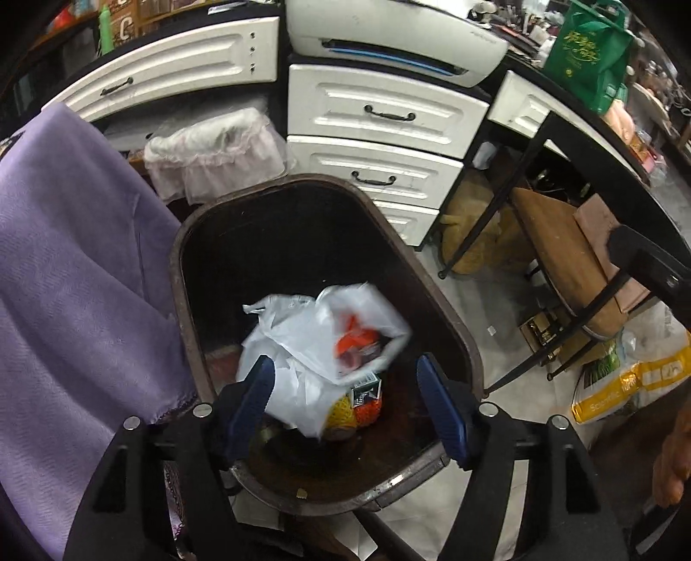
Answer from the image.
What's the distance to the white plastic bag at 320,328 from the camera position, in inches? around 13.2in
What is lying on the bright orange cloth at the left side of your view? The cloth at the left is purple, not bright orange.
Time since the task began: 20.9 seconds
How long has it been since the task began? It has been 20.9 seconds since the task began.
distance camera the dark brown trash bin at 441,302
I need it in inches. around 8.5in
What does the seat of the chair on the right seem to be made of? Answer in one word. Wood
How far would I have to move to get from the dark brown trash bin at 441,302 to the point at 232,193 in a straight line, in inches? around 9.1in
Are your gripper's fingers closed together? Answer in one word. No
